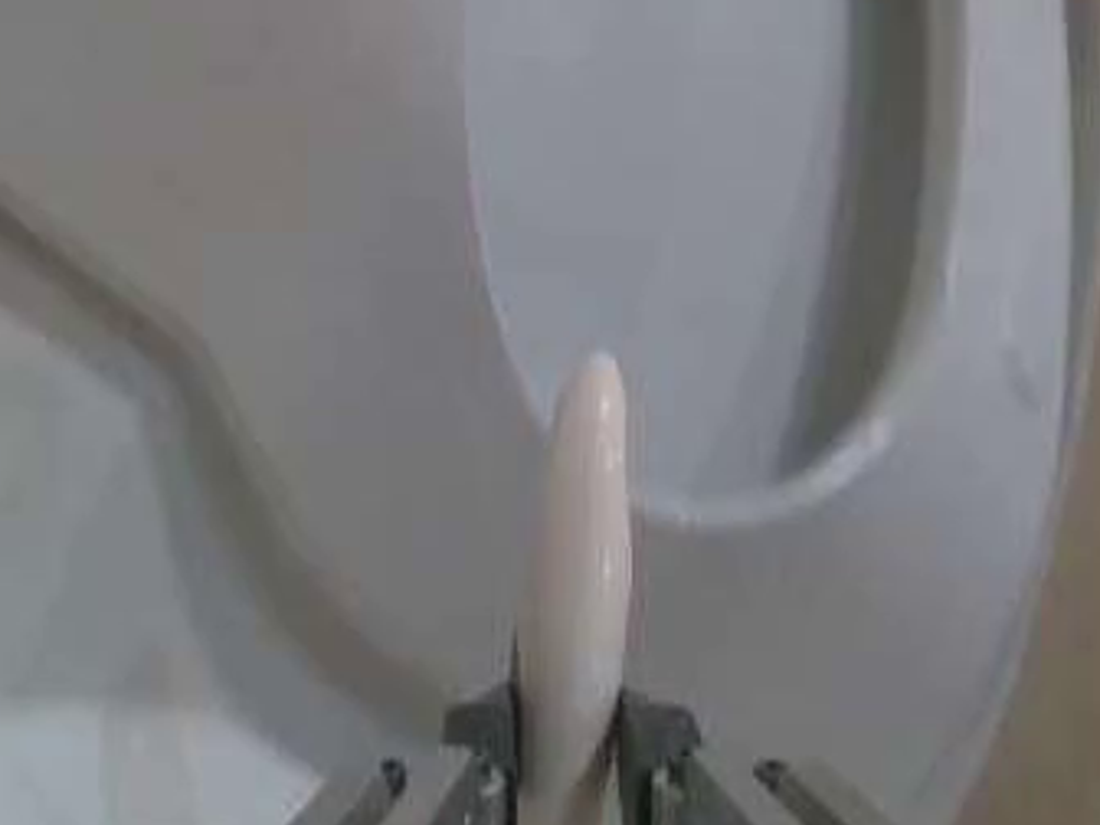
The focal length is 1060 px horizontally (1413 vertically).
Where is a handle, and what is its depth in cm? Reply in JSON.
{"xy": [587, 522], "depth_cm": 19.3}
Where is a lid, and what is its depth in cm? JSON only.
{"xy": [256, 31], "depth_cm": 26.1}
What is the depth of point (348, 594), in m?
0.301
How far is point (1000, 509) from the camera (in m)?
0.391
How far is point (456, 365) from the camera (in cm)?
29.3
